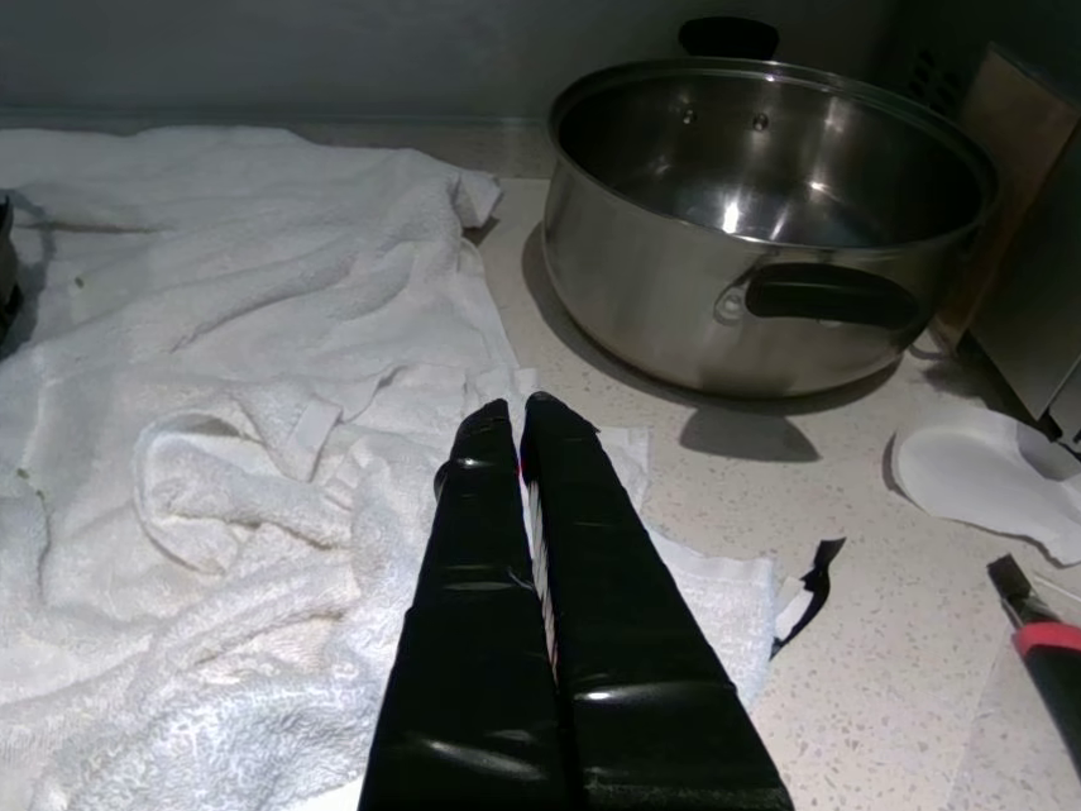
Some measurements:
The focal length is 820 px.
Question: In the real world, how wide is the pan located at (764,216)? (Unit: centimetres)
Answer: 20.5 centimetres.

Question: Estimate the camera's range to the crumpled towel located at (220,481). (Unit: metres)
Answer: 0.376 metres.

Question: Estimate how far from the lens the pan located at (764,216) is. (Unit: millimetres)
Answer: 530 millimetres.

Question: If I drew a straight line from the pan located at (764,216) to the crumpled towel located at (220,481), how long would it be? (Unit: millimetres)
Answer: 382 millimetres.

